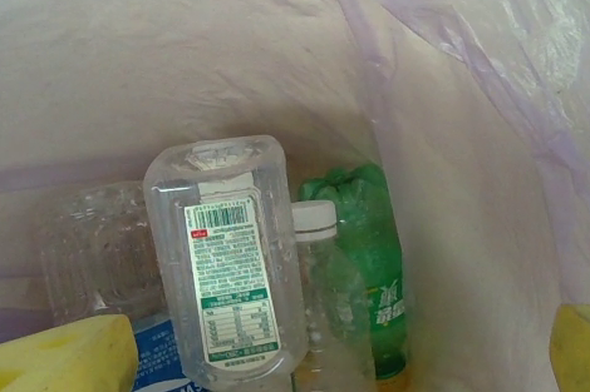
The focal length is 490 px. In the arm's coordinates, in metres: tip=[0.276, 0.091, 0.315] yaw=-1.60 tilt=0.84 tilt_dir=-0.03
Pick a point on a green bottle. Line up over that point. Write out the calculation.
Green bottle: at (368, 267)
Where the gripper would land: (344, 346)
Error right in the image ≈ 0.017 m
Error up in the image ≈ 0.048 m
Image right, in the arm's axes = (cos(yaw), sin(yaw)) = (cos(-1.60), sin(-1.60)) = (-0.029, -1.000)
Image up, in the arm's axes = (-sin(yaw), cos(yaw)) = (1.000, -0.029)
Move = error right * image right + error up * image up = 0.017 * (-0.029, -1.000) + 0.048 * (1.000, -0.029) = (0.048, -0.018) m
New position = tip + move = (0.276, 0.091) + (0.048, -0.018) = (0.324, 0.073) m
Length of the move = sqrt(0.048^2 + (-0.018)^2) = 0.051 m
Lined up before the move (within 0.02 m)? 0.051 >= 0.02, so no
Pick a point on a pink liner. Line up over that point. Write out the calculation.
Pink liner: at (493, 3)
Where the gripper would land: (344, 346)
Error right in the image ≈ 0.046 m
Error up in the image ≈ 0.089 m
Image right, in the arm's axes = (cos(yaw), sin(yaw)) = (cos(-1.60), sin(-1.60)) = (-0.029, -1.000)
Image up, in the arm's axes = (-sin(yaw), cos(yaw)) = (1.000, -0.029)
Move = error right * image right + error up * image up = 0.046 * (-0.029, -1.000) + 0.089 * (1.000, -0.029) = (0.088, -0.049) m
New position = tip + move = (0.276, 0.091) + (0.088, -0.049) = (0.364, 0.042) m
Length of the move = sqrt(0.088^2 + (-0.049)^2) = 0.101 m
Lined up before the move (within 0.02 m)? 0.101 >= 0.02, so no
